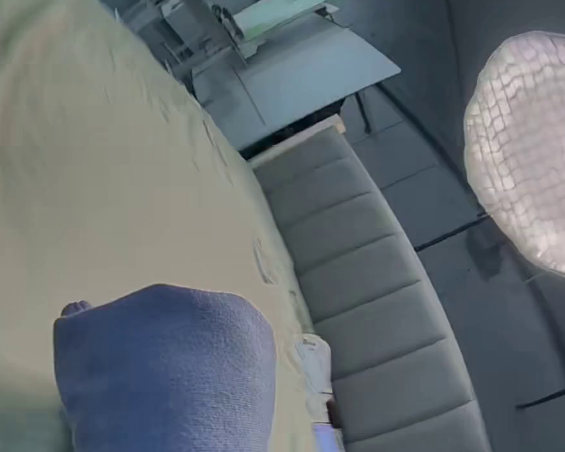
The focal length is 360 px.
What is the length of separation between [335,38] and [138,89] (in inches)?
131.94

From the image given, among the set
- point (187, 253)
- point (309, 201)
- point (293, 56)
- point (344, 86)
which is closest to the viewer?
point (187, 253)

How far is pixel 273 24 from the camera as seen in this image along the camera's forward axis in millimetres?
3635

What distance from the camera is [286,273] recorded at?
1.012 metres

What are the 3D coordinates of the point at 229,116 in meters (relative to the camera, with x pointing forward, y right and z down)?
(3.397, -0.454, -1.049)

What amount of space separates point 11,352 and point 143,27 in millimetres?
3938

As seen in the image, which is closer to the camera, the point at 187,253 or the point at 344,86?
the point at 187,253

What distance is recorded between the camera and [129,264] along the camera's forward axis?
324 millimetres

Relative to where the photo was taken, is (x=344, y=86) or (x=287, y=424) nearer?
(x=287, y=424)

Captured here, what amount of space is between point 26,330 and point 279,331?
1.902 feet

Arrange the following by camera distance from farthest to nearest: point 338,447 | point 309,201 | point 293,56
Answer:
1. point 293,56
2. point 309,201
3. point 338,447

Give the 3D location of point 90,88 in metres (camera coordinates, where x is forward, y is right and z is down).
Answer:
(0.432, -0.242, -0.201)

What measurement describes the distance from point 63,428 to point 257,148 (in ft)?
9.924

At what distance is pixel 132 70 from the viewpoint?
2.180 feet

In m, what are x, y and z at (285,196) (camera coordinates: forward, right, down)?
(1.233, 0.012, -0.097)

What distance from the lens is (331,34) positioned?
352.1cm

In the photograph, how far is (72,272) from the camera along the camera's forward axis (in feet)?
0.790

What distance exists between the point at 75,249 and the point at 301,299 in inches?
31.39

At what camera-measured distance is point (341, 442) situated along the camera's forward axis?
0.781m

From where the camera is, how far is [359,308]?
0.965 metres

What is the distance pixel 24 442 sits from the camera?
13.1cm

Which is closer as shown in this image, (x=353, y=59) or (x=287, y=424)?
(x=287, y=424)

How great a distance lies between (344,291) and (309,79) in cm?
263.8
